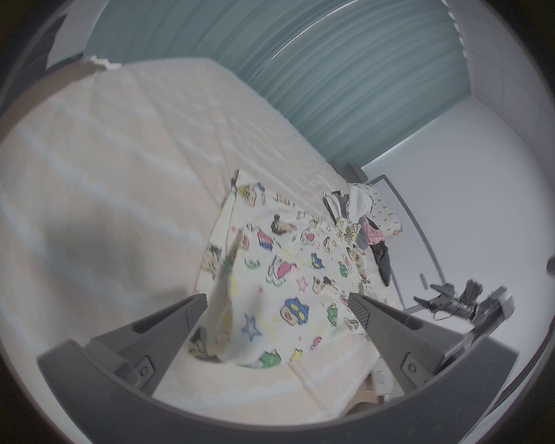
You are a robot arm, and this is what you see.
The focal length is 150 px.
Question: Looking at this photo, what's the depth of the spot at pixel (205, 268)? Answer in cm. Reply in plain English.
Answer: 14.2 centimeters from the camera.

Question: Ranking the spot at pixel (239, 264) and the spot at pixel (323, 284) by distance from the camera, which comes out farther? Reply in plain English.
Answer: It's the spot at pixel (323, 284).

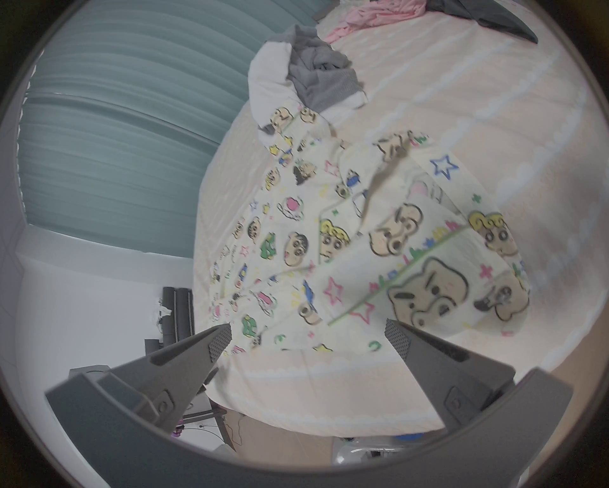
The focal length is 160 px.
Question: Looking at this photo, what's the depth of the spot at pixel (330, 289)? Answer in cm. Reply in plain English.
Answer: 14.7 centimeters from the camera.

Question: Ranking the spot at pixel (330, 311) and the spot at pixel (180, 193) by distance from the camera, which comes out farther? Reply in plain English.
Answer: It's the spot at pixel (180, 193).

